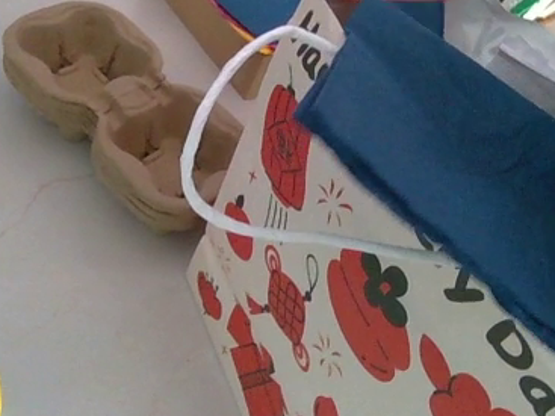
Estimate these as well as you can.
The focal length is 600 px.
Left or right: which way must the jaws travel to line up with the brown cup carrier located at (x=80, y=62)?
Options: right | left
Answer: left
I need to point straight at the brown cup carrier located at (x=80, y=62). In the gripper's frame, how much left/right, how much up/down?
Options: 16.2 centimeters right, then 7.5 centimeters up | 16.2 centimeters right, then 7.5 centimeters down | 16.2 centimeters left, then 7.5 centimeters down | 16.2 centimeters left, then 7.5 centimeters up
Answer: 16.2 centimeters left, then 7.5 centimeters down
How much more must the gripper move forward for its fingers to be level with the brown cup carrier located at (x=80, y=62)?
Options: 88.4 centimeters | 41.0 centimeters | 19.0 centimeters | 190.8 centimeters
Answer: 41.0 centimeters
